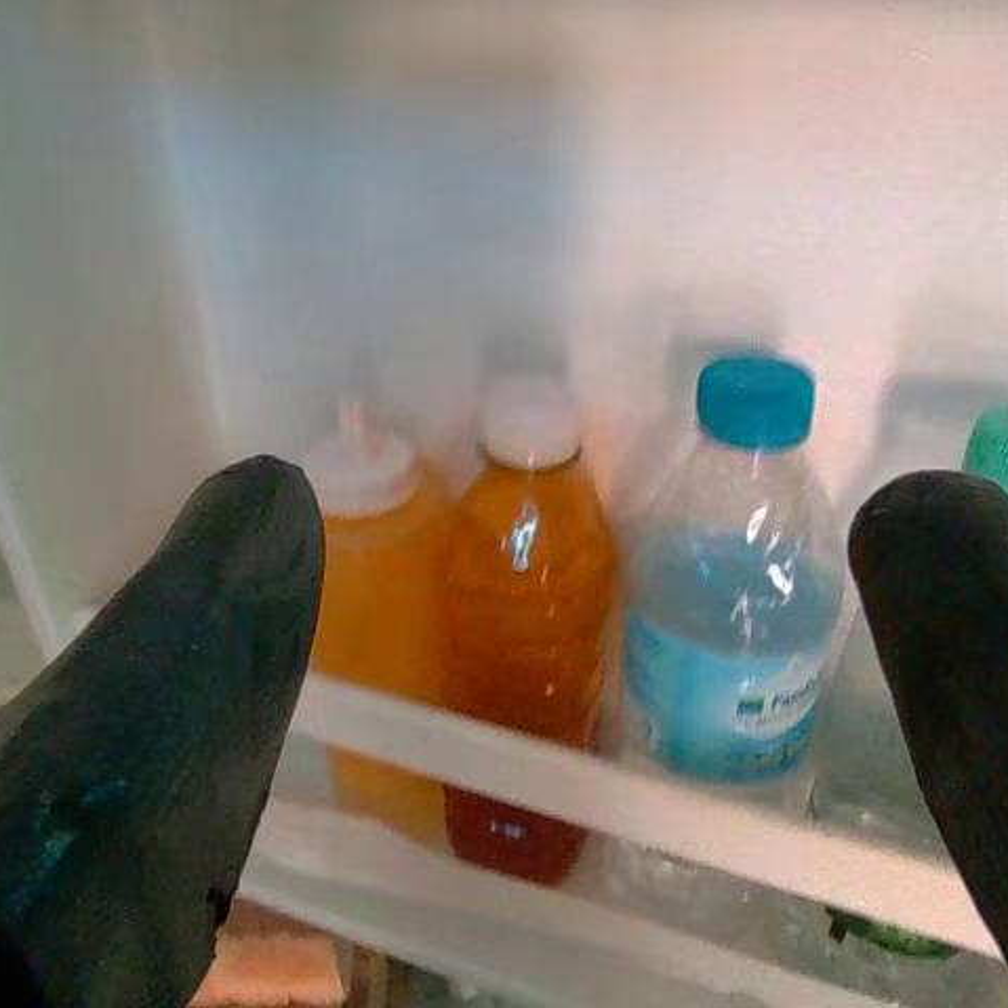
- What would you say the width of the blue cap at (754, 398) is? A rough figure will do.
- 3cm
